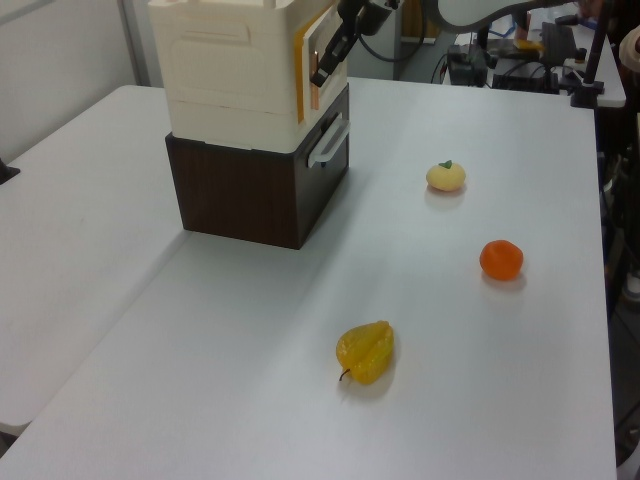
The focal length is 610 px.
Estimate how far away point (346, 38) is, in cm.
94.3
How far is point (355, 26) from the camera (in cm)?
92.6
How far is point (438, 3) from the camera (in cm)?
79.0
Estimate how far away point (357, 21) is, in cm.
92.0
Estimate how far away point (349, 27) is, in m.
0.930
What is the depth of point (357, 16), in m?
0.915
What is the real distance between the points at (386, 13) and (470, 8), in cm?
17.2
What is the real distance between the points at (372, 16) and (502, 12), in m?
0.202
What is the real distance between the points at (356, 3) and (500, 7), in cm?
22.1
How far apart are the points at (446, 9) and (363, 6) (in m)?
0.163
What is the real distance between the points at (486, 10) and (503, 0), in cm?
2.3
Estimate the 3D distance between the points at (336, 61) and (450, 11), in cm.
21.4
